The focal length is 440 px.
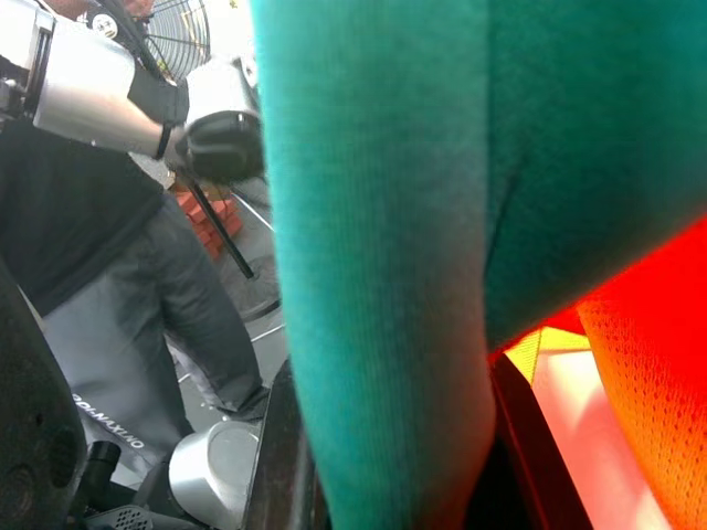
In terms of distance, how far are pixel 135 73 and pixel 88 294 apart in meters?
0.437

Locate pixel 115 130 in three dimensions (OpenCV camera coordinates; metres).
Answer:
(-0.151, -0.087, 0.281)

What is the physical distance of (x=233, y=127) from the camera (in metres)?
0.291

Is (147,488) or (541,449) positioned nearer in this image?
(541,449)

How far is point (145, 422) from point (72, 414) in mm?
559

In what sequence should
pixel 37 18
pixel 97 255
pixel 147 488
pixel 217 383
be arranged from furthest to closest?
pixel 217 383 > pixel 97 255 > pixel 147 488 > pixel 37 18

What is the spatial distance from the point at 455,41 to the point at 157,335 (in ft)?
2.477

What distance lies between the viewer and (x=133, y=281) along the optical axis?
26.07 inches

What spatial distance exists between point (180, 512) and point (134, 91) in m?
0.320

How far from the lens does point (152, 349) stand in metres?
0.701

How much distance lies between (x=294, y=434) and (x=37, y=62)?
0.947 feet

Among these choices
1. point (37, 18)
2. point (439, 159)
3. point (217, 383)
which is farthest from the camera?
point (217, 383)

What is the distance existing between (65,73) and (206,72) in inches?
3.28

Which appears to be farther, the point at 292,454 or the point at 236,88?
the point at 236,88

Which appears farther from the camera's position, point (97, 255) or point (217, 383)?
point (217, 383)

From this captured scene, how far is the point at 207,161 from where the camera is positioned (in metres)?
0.300

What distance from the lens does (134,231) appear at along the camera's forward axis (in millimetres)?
659

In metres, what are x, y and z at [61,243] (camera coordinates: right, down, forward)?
(-0.380, -0.028, 0.573)

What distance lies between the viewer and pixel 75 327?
61.3 cm

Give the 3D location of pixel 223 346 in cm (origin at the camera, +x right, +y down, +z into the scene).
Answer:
(-25.2, 16.6, 88.7)

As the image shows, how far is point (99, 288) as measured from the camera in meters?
0.621

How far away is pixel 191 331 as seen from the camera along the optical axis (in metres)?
0.815

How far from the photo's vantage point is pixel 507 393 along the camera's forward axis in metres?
0.068
